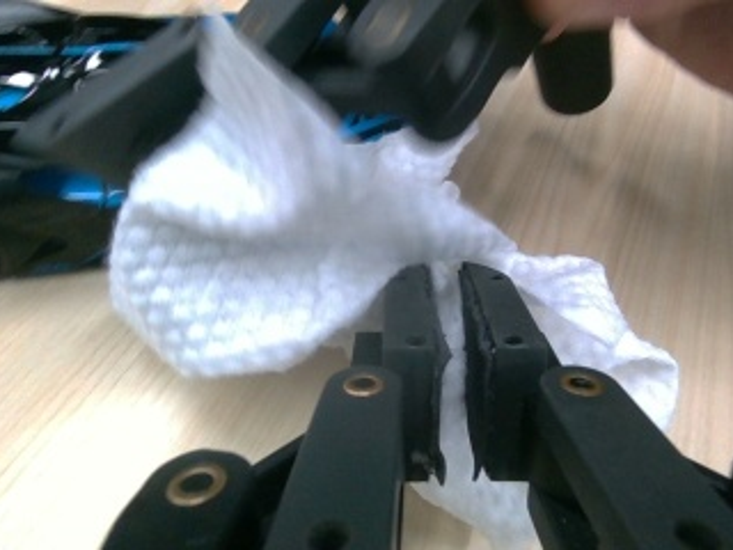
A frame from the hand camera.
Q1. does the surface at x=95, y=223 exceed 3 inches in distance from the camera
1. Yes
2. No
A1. 1

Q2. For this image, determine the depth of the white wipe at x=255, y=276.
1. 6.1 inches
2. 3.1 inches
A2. 2

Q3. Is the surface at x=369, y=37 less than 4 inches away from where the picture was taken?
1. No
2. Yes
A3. 2

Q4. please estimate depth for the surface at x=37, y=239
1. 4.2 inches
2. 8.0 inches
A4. 1

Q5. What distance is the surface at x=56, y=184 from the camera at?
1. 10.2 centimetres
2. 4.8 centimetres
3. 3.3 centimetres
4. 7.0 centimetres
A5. 1

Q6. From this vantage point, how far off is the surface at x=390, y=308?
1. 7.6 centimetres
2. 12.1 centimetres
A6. 1

